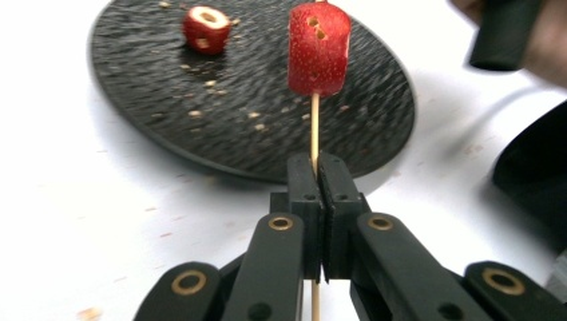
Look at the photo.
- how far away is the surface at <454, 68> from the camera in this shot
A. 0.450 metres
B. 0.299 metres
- B
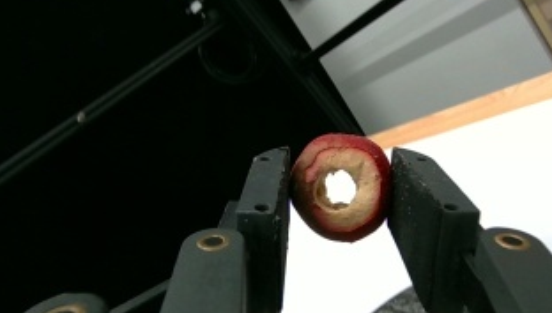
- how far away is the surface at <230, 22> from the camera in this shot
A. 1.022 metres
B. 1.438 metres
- B
